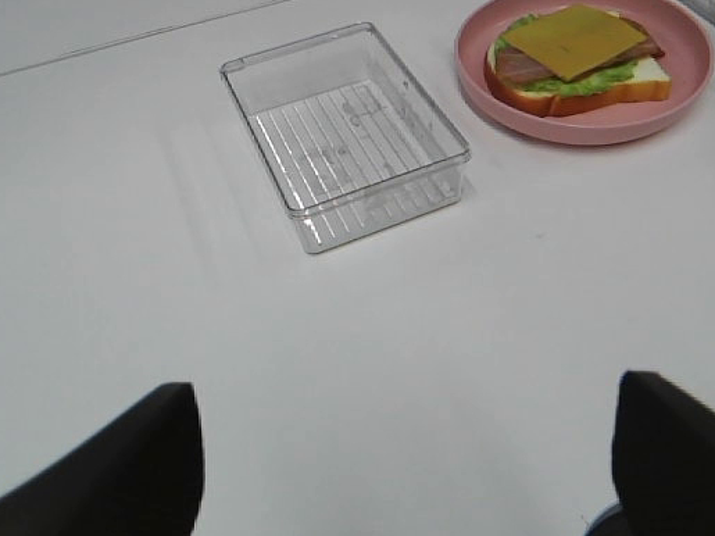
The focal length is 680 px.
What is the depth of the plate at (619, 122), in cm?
54.5
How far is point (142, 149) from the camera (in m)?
0.559
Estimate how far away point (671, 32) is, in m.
0.598
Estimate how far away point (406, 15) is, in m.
0.673
